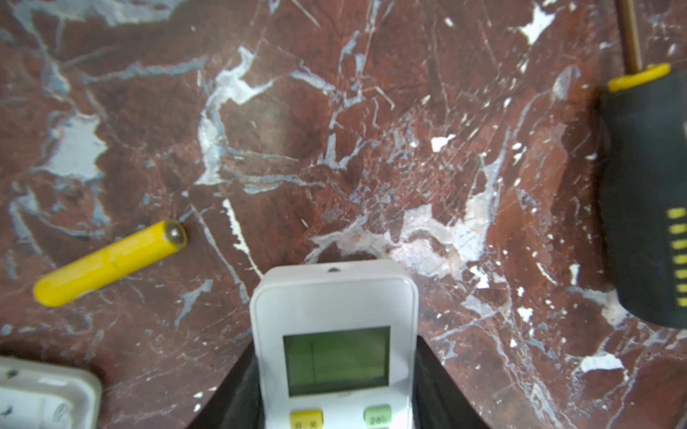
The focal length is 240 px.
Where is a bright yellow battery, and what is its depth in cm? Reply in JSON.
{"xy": [161, 240], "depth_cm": 7.4}
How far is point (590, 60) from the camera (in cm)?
9.0
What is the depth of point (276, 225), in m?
0.088
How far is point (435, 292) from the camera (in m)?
0.103
